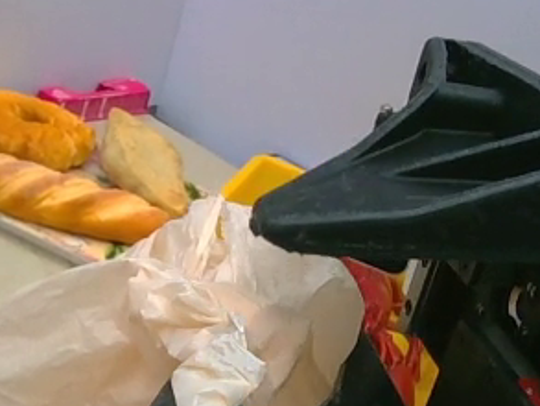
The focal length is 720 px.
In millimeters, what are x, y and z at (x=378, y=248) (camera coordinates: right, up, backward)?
(20, -9, -137)

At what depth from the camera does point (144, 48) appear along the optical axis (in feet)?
3.18

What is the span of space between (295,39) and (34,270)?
1.540 ft

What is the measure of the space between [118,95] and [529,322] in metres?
0.79

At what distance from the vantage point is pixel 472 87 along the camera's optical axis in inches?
7.80

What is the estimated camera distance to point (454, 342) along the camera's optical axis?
0.688 ft

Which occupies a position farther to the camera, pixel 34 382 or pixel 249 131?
pixel 249 131

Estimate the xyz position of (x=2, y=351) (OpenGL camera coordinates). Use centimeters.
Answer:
(-6.2, -3.4, -16.1)

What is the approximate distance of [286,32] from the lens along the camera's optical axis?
0.91m

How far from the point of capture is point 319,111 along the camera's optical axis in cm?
90.2

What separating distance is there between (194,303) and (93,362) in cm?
2.9

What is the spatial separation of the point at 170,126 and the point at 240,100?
0.13 metres

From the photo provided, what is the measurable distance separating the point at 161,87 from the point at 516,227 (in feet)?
3.03

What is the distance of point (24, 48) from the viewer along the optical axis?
81.1 cm

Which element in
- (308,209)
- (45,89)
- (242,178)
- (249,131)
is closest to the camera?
(308,209)

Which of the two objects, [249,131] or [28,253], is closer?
[28,253]

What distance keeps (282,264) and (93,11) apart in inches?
30.09

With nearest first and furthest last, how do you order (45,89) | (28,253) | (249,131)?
(28,253), (45,89), (249,131)

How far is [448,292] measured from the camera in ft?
0.75

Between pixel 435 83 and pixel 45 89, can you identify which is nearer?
pixel 435 83

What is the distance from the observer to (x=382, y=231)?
13.6 cm

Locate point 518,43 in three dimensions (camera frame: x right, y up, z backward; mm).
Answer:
(254, 161, -762)

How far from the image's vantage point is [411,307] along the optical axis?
23.4 cm
